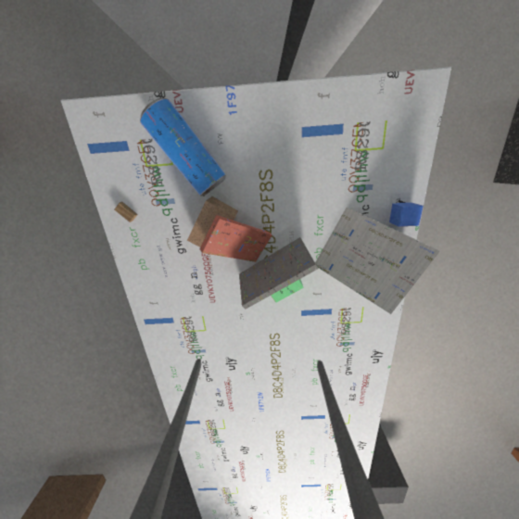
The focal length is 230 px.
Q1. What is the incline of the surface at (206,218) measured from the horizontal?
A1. 0 deg

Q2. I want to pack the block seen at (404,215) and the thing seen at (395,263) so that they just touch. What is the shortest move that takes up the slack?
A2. 0.006 meters

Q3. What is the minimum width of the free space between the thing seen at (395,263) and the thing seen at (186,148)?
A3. 0.213 meters

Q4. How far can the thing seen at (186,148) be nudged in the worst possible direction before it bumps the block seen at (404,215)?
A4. 0.291 meters

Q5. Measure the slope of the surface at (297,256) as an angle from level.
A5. 76 deg

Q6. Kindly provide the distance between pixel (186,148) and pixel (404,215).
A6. 0.358 meters

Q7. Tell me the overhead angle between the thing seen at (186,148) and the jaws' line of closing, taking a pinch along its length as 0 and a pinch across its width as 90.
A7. 53 deg

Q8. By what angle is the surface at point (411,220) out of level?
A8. 0 deg

